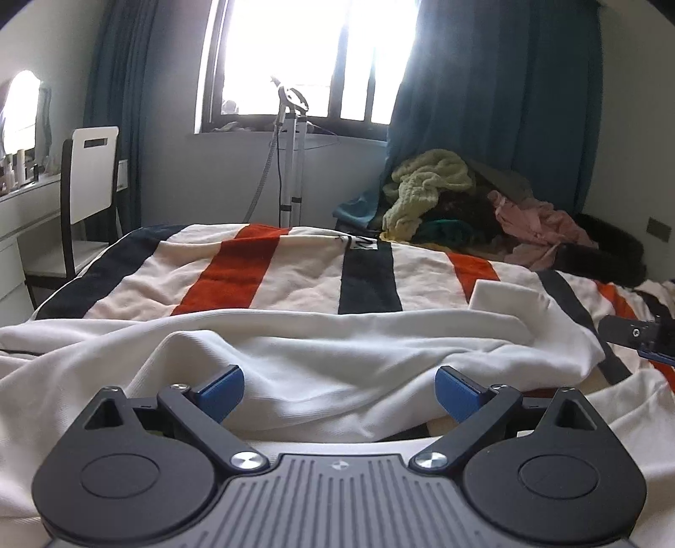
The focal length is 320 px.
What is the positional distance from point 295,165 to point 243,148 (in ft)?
1.007

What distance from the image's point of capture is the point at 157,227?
0.509 metres

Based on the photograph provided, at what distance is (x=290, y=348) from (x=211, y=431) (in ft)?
0.664

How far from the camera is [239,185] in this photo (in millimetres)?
1502

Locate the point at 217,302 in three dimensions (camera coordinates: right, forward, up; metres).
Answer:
(-0.150, 0.365, -0.008)

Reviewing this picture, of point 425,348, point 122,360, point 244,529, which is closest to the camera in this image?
point 244,529

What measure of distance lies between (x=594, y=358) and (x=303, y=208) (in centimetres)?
143.6

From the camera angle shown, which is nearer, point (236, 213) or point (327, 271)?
point (327, 271)

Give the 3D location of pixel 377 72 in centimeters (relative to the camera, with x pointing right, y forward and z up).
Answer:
(20.0, 138.9, 121.6)

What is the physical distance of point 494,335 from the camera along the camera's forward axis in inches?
14.30

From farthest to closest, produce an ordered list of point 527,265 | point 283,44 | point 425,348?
point 283,44 > point 527,265 > point 425,348

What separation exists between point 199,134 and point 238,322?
5.058 ft

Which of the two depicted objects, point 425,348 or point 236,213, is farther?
point 236,213

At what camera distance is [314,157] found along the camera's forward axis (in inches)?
58.14

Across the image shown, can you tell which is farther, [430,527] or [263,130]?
[263,130]

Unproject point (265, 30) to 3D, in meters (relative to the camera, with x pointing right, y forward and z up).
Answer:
(-0.421, 1.255, 1.484)

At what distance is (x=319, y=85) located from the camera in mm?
1449

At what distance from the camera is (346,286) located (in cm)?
46.4

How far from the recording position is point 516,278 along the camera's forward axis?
1.792 feet

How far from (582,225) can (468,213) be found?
99.3 cm

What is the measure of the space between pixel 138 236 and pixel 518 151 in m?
1.795

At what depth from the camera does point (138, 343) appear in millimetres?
226

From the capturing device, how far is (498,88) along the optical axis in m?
1.251
